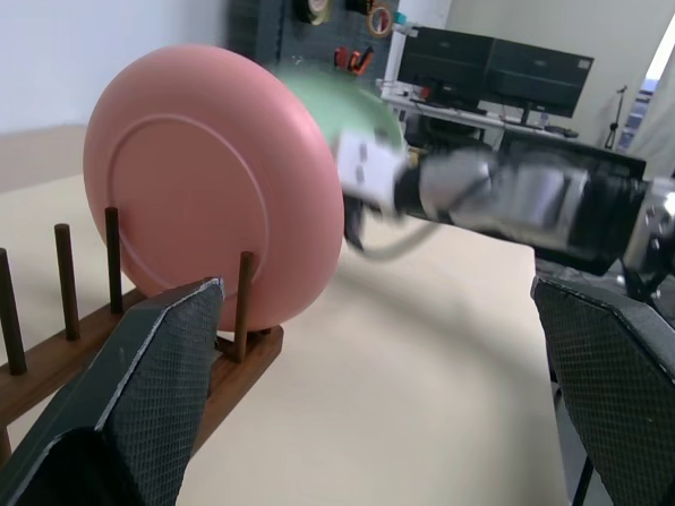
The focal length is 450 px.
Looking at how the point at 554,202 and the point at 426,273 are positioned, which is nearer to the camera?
the point at 554,202

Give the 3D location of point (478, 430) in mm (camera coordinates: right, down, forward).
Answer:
(95, 120, 301)

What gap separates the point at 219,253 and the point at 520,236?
0.228 metres

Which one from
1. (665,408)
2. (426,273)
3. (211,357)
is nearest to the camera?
(665,408)

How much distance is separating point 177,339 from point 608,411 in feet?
0.240

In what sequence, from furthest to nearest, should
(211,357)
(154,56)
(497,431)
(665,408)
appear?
(497,431) → (154,56) → (211,357) → (665,408)

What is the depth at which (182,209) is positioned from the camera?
26.9cm

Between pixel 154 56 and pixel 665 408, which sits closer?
pixel 665 408

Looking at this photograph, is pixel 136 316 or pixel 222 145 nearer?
pixel 136 316

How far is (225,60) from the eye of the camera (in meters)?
0.226

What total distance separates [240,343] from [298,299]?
0.154 feet

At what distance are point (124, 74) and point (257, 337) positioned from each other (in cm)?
18.5

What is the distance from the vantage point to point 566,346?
0.285 ft

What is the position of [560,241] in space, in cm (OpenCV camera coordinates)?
(16.6, -0.9, 33.6)

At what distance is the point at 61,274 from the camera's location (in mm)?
260

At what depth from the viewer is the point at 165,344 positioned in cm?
7.1

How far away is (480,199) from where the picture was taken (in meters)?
0.349

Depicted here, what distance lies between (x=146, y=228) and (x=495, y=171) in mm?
253

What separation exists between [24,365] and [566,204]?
1.192ft

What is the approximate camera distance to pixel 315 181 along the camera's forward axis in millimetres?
240

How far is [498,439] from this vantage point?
29.7 cm

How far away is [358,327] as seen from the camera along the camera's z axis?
38.6 centimetres

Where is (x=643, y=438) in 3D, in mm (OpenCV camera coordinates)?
(46, 28, 66)
